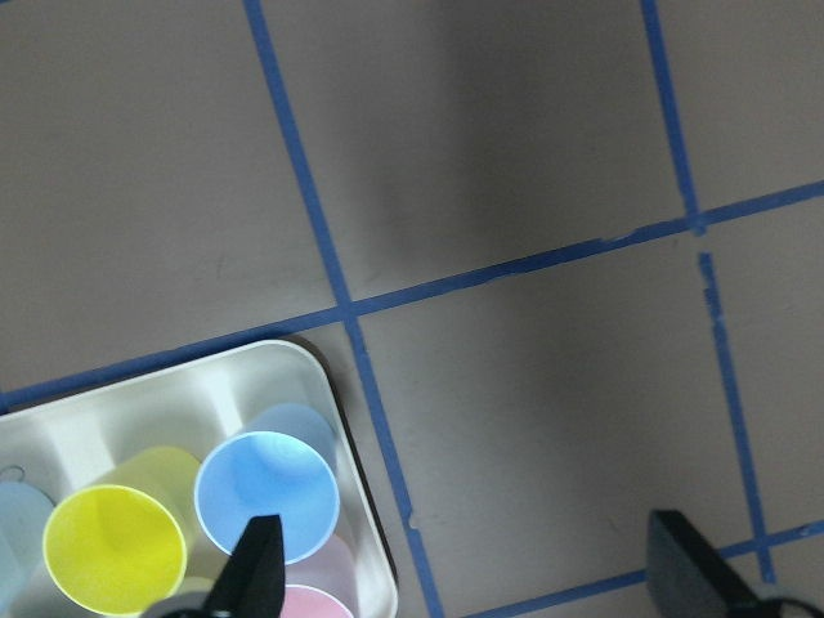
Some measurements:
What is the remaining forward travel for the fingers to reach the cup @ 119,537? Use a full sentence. The forward distance from the fingertips along the tool axis to the cup @ 119,537 is 0.184 m.
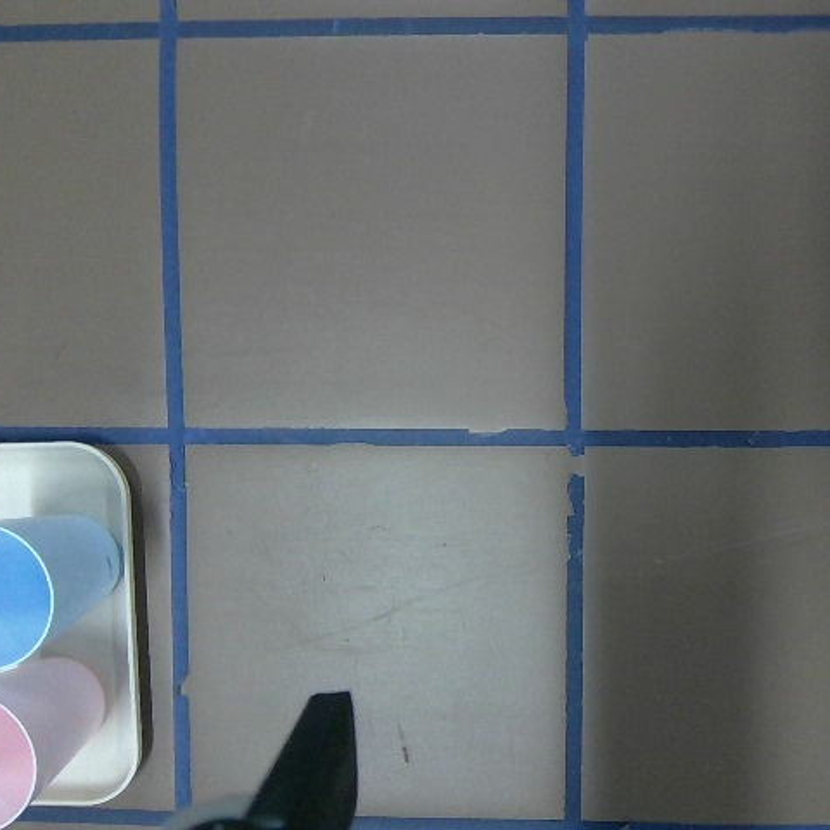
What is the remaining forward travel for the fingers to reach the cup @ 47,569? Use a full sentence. The forward distance from the fingertips along the tool axis to the cup @ 47,569 is 0.251 m.
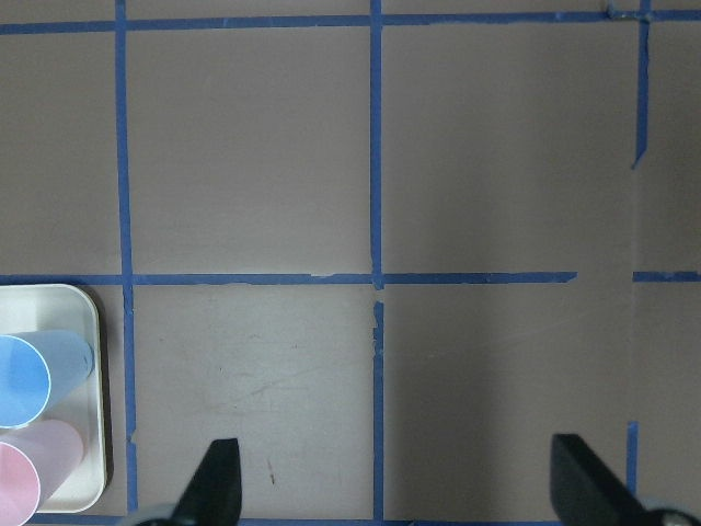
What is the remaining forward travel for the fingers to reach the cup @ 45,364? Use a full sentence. The forward distance from the fingertips along the tool axis to the cup @ 45,364 is 0.255 m.
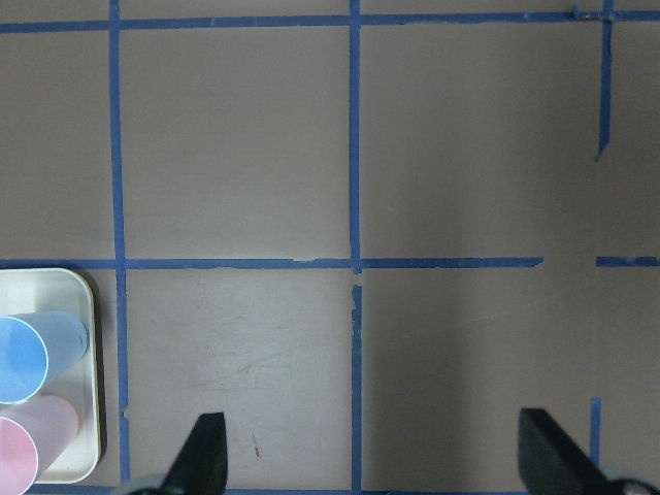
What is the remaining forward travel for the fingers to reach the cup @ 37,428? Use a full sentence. The forward distance from the fingertips along the tool axis to the cup @ 37,428 is 0.259 m.
